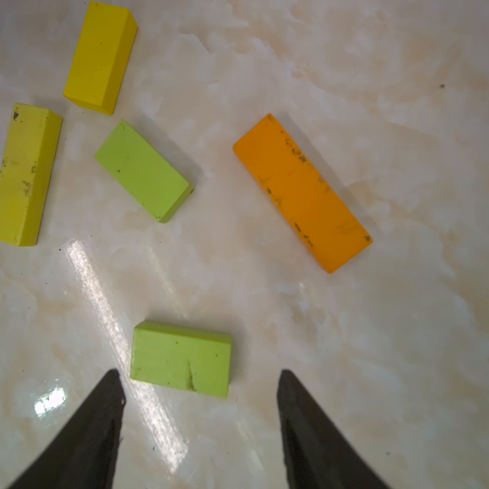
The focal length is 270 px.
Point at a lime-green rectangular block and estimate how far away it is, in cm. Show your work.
Pixel: (181, 358)
Edges: (132, 350), (230, 366)
Size in the image = sqrt((230 - 132)^2 + (366 - 350)^2) = 99 px
Physical size: about 6.0 cm
Distance = focal length * physical size / size in the image = 270 * 6.0 / 99 = 16.4 cm
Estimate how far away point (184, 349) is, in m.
0.161
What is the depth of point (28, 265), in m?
0.197
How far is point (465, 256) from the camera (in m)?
0.149
